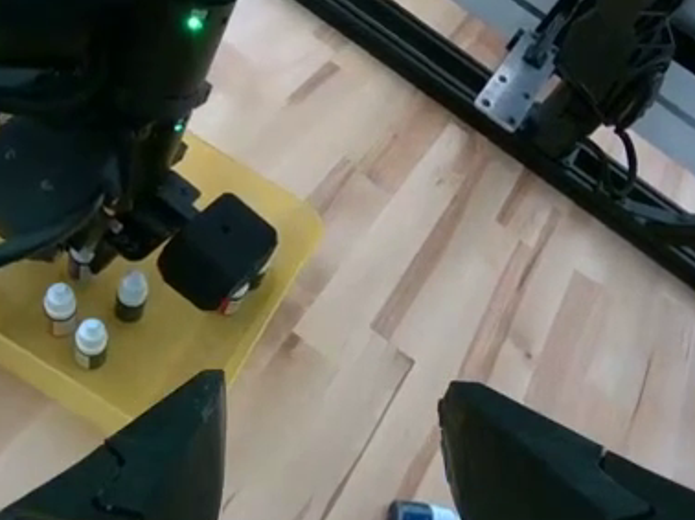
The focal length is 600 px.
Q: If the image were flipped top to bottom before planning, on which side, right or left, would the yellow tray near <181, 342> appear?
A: Left
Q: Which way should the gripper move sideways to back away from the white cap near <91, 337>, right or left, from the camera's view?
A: Right
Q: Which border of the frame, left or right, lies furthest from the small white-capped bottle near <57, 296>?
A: Right
